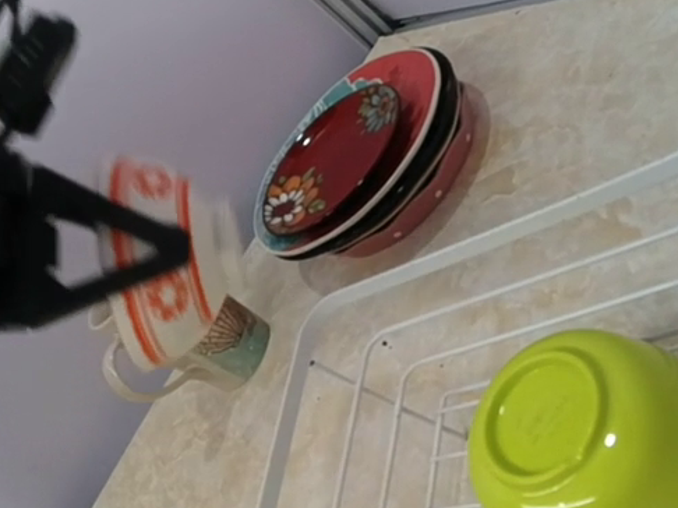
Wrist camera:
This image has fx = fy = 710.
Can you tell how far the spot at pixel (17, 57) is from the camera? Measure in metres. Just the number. 0.293
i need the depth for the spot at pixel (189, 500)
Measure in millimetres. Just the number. 590
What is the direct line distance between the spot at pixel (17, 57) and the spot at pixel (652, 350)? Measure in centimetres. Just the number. 30.1
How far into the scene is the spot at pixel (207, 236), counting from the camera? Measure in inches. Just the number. 13.8
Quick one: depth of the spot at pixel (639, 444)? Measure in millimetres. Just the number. 248
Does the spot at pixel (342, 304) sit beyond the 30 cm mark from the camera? yes
